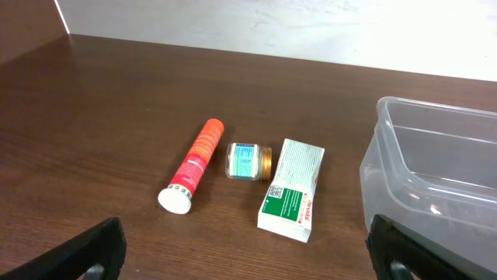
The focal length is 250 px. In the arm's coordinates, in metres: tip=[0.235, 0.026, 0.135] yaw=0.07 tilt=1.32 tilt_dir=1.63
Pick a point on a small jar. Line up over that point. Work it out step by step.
Small jar: at (247, 155)
Spot straight below the gripper: below the image
Error right in the image ≈ 0.005 m
Error up in the image ≈ 0.153 m
Image right, in the arm's axes = (cos(yaw), sin(yaw)) = (cos(0.07), sin(0.07)) = (0.998, 0.070)
Image up, in the arm's axes = (-sin(yaw), cos(yaw)) = (-0.070, 0.998)
Move = error right · image right + error up · image up = 0.005 · (0.998, 0.070) + 0.153 · (-0.070, 0.998) = (-0.006, 0.153) m
Goal = tip + move = (0.235, 0.026) + (-0.006, 0.153) = (0.229, 0.179) m
Length of the move = √((-0.006)² + 0.153²) = 0.153 m
Lined up to begin with (within 0.02 m)? 0.153 ≥ 0.02, so no
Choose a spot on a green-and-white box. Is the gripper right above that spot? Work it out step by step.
Green-and-white box: at (285, 212)
Spot straight below the gripper: below the image
Error right in the image ≈ 0.042 m
Error up in the image ≈ 0.088 m
Image right, in the arm's axes = (cos(yaw), sin(yaw)) = (cos(0.07), sin(0.07)) = (0.998, 0.070)
Image up, in the arm's axes = (-sin(yaw), cos(yaw)) = (-0.070, 0.998)
Move = error right · image right + error up · image up = 0.042 · (0.998, 0.070) + 0.088 · (-0.070, 0.998) = (0.036, 0.091) m
Goal = tip + move = (0.235, 0.026) + (0.036, 0.091) = (0.271, 0.117) m
Length of the move = √(0.036² + 0.091²) = 0.098 m
Lined up (within 0.02 m)? 0.098 ≥ 0.02, so no
